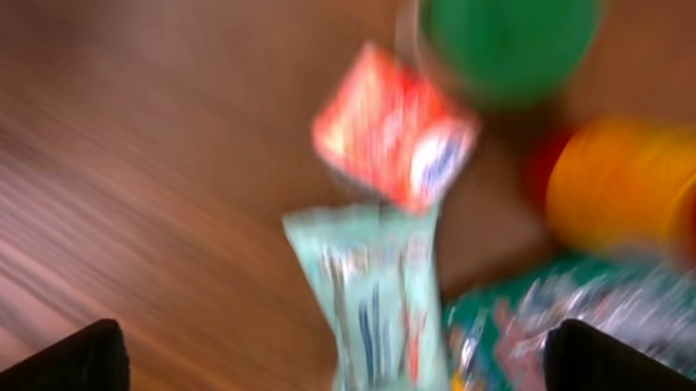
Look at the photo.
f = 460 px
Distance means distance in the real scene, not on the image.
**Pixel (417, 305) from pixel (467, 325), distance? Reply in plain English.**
About 0.038 meters.

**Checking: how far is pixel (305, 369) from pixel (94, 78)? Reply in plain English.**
They're about 0.205 meters apart.

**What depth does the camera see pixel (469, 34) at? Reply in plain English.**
About 0.169 meters from the camera.

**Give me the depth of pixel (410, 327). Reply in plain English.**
I'd say 0.248 meters.

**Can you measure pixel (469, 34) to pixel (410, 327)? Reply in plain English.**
Roughly 0.153 meters.

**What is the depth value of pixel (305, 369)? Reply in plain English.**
0.280 meters, roughly.

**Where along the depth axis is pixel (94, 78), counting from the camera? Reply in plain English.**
It's 0.243 meters away.

